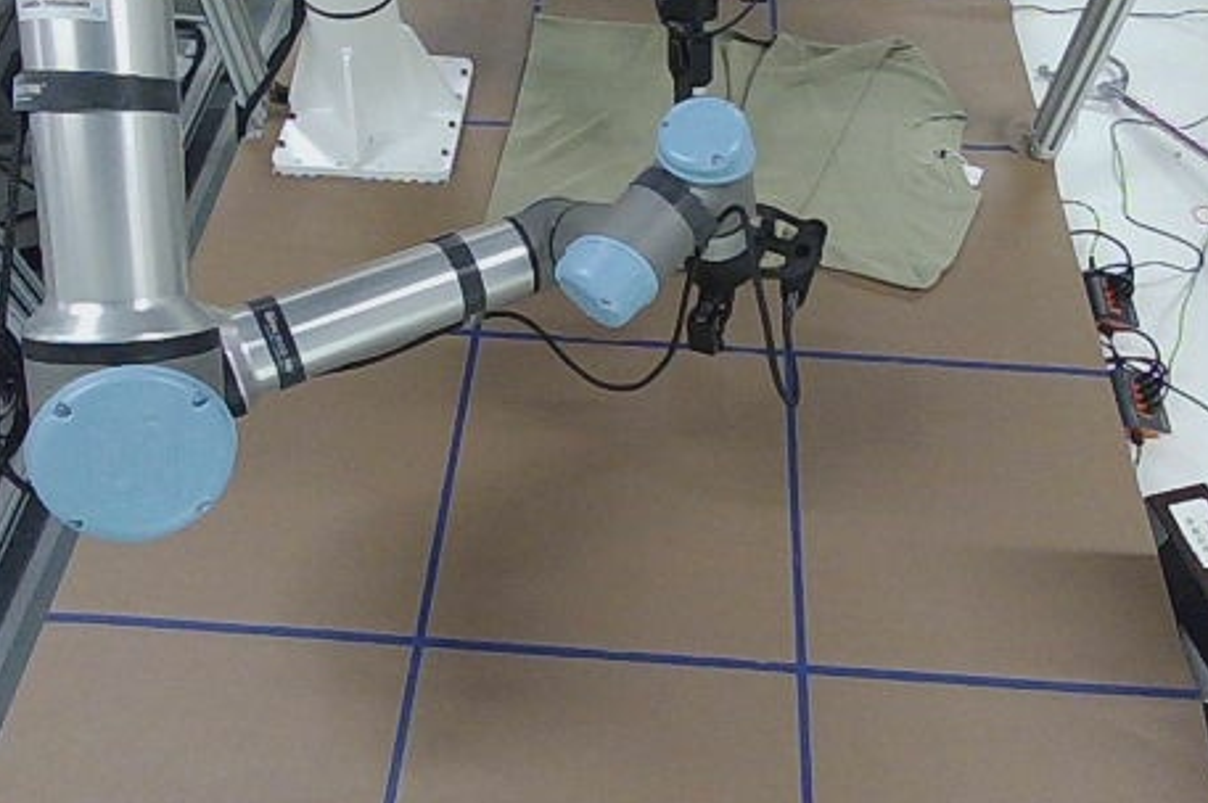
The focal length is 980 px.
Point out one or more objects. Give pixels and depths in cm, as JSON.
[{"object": "long reacher grabber tool", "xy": [1114, 85], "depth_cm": 168.6}]
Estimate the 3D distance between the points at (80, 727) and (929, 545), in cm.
90.1
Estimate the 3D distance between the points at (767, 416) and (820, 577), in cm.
21.1
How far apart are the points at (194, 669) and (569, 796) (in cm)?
40.7
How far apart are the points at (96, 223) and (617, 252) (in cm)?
35.7
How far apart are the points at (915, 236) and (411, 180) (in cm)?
71.5
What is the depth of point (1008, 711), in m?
0.98
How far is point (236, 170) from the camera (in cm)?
140.9
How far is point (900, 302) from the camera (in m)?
1.28
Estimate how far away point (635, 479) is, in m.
1.13
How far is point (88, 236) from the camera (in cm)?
58.2
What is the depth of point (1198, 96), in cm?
168.5
